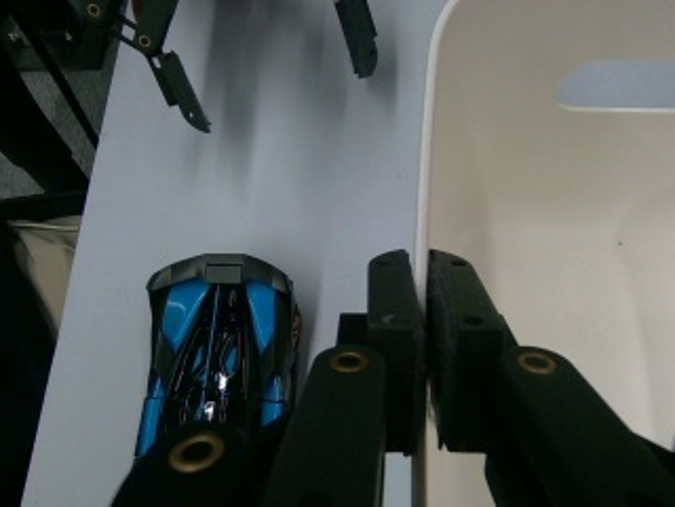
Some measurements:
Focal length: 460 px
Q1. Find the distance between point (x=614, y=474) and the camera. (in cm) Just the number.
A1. 4.8

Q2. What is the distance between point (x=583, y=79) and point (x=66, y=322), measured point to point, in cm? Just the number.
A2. 32.6

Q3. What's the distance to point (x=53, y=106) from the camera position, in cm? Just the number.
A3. 116.3

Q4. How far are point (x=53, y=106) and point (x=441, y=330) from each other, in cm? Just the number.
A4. 134.7

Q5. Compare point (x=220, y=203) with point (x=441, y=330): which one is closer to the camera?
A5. point (x=441, y=330)

